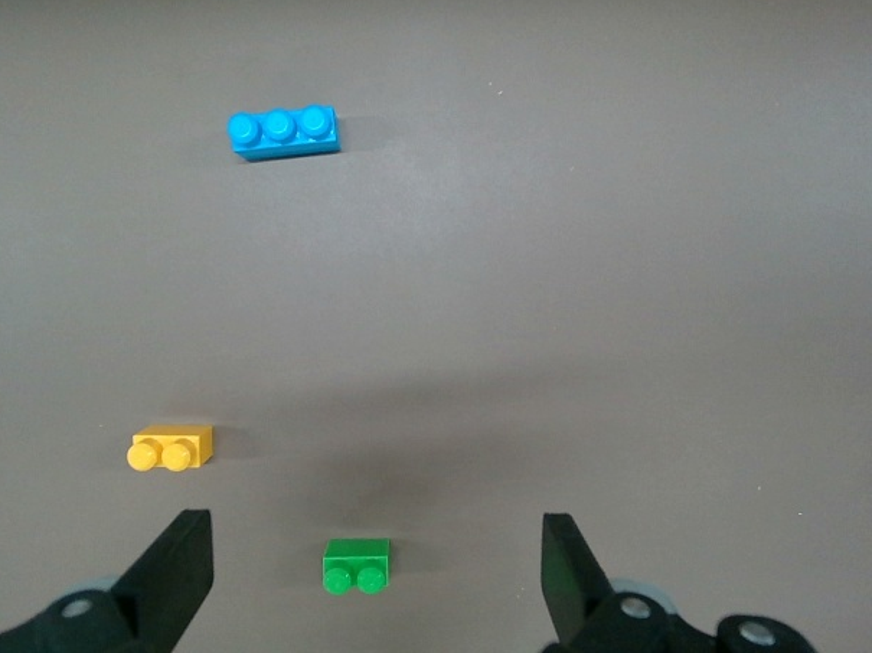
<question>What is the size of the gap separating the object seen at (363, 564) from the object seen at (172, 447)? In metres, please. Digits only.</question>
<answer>0.14</answer>
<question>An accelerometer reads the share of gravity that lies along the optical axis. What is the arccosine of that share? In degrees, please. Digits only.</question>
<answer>7</answer>
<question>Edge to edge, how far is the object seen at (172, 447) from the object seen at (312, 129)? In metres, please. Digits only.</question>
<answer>0.26</answer>
